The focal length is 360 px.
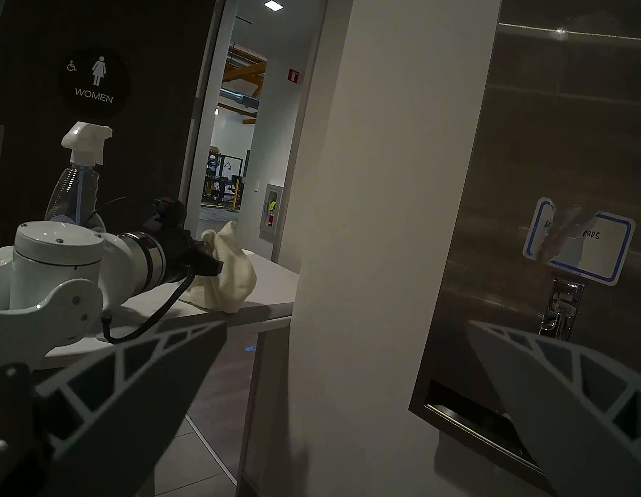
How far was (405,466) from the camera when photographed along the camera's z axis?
453 mm

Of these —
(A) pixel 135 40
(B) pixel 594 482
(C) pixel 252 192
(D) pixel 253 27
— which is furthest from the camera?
(C) pixel 252 192

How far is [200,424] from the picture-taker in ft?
5.767

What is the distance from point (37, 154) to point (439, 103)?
157.4cm

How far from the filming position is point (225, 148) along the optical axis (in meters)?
4.886

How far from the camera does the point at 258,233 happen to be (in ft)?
13.428

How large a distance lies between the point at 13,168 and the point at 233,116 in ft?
12.693

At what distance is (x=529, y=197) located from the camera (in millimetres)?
299

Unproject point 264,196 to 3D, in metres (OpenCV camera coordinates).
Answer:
(-0.645, -0.591, 4.020)

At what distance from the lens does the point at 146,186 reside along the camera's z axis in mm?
1660

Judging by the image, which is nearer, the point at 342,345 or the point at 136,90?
the point at 342,345

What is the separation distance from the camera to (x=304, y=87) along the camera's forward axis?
1.086 m

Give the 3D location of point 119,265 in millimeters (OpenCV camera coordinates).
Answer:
(-206, 18, 358)

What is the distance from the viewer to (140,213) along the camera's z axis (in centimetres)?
167.4

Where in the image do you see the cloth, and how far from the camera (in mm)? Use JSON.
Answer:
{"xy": [224, 273], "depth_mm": 548}

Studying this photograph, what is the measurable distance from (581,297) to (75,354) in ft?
1.796

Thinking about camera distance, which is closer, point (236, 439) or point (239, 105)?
point (236, 439)

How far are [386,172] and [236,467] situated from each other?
1548 mm
